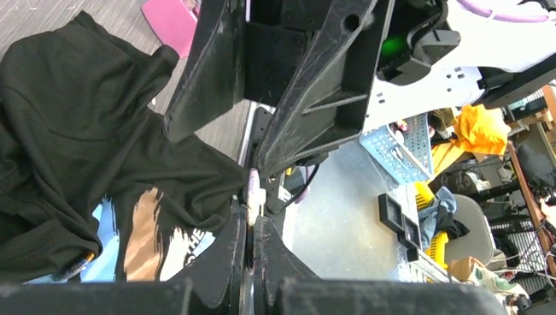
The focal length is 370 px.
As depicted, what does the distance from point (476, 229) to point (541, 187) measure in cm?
165.2

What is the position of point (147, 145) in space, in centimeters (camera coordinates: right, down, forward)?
(-15.5, -1.4, 42.8)

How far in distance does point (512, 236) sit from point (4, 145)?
3.833 metres

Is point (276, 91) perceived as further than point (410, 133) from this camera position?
No

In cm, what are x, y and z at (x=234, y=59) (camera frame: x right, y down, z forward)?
(-2.6, -5.8, 22.2)

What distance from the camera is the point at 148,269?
38.1 cm

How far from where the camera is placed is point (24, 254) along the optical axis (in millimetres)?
275

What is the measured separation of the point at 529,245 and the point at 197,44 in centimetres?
366.7

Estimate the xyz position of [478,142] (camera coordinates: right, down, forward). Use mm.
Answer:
(962, -70, 1837)

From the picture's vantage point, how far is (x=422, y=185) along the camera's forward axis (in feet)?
4.978

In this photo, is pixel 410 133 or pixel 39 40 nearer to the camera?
pixel 39 40

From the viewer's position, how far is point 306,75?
0.562 feet

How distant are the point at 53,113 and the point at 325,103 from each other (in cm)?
31.6

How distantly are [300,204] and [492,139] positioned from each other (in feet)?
4.989

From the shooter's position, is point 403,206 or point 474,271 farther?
point 474,271

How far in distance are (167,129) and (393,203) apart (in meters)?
0.775

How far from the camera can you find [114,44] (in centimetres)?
46.5

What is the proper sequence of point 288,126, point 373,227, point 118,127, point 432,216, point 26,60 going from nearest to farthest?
1. point 288,126
2. point 26,60
3. point 118,127
4. point 373,227
5. point 432,216

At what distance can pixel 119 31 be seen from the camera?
497 millimetres

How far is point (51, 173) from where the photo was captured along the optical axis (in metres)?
0.327

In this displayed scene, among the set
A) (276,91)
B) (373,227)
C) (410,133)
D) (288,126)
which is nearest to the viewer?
(288,126)

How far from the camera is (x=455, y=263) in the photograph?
1.301 m

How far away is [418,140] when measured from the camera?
1032 mm
